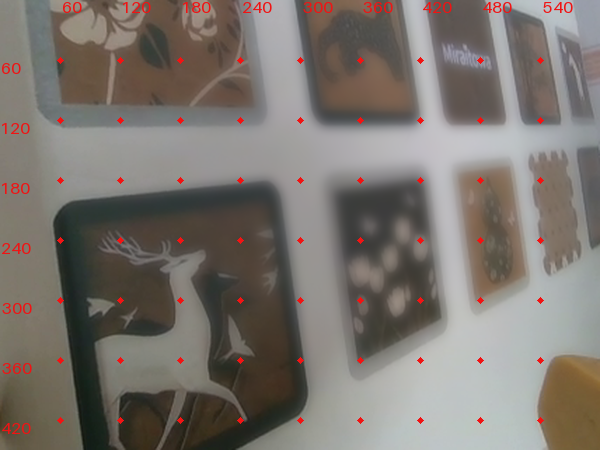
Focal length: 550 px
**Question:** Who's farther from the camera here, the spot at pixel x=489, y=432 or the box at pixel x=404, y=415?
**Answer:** spot at pixel x=489, y=432

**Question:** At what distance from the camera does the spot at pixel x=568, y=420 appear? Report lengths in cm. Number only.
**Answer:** 9

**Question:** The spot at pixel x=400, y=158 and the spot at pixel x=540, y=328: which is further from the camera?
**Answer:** spot at pixel x=540, y=328

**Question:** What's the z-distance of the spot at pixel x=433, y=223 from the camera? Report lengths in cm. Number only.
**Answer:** 13

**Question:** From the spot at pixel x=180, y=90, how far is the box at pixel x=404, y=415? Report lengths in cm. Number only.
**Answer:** 8

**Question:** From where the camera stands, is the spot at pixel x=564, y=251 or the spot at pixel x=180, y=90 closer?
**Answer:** spot at pixel x=180, y=90

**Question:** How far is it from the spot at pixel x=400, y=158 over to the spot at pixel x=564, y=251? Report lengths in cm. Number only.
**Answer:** 10

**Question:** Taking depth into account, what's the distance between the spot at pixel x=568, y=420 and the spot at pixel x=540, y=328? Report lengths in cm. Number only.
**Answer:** 9

